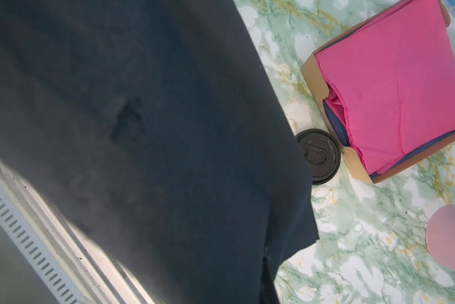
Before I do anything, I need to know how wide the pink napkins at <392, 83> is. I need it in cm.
approximately 19.9 cm
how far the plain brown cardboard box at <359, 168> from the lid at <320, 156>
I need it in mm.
approximately 64 mm
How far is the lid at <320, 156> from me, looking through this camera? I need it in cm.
approximately 32.2 cm
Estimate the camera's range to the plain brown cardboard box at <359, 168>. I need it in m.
approximately 0.316 m
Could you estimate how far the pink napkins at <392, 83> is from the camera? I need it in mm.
approximately 294 mm
